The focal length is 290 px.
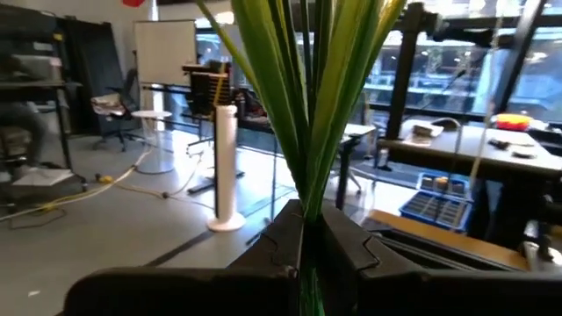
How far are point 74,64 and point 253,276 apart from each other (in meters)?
4.40

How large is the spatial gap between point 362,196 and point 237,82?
1594 millimetres

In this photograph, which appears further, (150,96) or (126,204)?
(150,96)

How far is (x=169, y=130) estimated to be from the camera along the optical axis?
402.8cm

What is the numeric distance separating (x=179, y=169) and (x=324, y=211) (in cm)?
340.9

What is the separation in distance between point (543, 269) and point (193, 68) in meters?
2.31

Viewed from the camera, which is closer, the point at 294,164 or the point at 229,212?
the point at 294,164

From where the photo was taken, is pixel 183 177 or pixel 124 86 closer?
pixel 183 177

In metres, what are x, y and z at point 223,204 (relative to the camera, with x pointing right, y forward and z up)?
(-0.466, 2.201, -0.342)

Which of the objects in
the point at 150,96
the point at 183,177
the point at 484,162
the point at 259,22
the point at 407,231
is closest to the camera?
the point at 259,22

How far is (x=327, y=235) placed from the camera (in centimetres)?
7.8

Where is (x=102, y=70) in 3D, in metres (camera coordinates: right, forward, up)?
(-2.366, 3.674, 1.175)

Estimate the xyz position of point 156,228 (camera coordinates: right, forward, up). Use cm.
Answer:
(-94.3, 210.3, -50.5)

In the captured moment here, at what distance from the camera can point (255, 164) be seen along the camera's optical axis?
11.850ft

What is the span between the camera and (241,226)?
2224 mm

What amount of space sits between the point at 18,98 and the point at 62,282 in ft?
5.19

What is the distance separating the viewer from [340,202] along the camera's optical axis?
2267 mm

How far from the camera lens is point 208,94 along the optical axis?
7.255 feet

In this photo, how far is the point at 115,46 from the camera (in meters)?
3.89

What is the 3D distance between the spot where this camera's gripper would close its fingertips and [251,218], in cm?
229.3

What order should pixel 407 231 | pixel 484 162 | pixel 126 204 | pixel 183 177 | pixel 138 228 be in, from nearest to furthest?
pixel 407 231
pixel 484 162
pixel 138 228
pixel 126 204
pixel 183 177

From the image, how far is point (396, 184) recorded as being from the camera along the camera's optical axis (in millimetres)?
3111

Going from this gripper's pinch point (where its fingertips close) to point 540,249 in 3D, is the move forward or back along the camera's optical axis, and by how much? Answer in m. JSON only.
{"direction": "forward", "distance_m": 0.437}

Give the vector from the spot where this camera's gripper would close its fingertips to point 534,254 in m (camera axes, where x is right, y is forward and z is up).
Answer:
(0.463, 0.422, -0.159)

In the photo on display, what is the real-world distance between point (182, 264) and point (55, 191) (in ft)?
4.86

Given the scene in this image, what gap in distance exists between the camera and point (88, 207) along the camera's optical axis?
2308mm

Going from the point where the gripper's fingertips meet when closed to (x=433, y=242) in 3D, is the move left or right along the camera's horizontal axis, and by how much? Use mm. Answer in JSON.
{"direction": "right", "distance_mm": 288}
